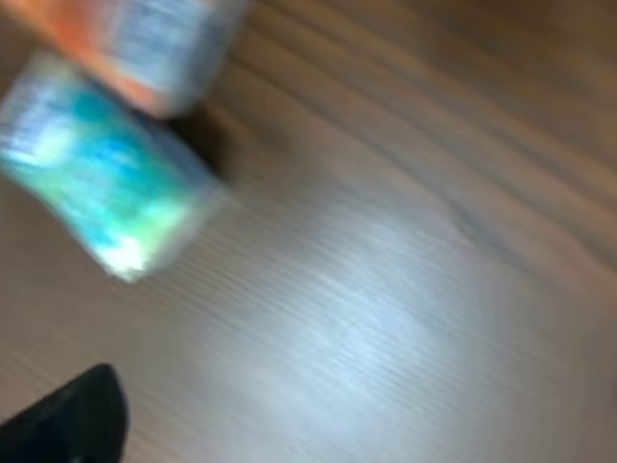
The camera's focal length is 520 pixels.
**What is the current distance between the fingertips and the green packet? (Unit: inches) Answer in JSON.**
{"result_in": 5.2}

